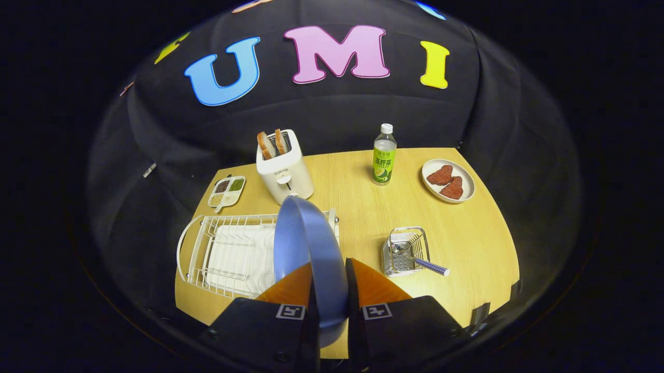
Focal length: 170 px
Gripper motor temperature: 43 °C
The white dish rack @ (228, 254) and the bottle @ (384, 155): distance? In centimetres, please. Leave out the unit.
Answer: 52.5
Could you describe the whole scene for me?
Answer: A wide-angle view shows a light wooden table with a toaster, a bottle with a green label, a plate of reddish-brown pieces of food, a white dish rack and a small wire basket. A gripper in the foreground holds a blue, rounded object. Black fabric surrounds the table, with large colourful letters spelling UMI on it.
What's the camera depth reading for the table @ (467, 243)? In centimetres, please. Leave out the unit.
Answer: 33.6
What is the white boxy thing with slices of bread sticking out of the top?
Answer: A toaster
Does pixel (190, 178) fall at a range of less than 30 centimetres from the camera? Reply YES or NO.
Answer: NO.
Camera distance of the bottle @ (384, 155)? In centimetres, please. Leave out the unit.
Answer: 41.8
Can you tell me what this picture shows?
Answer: A gripper holds a blue, bowl-like object over a wooden table set with kitchen items, with colourful letters on a black backdrop behind it.
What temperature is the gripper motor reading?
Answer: 43 °C
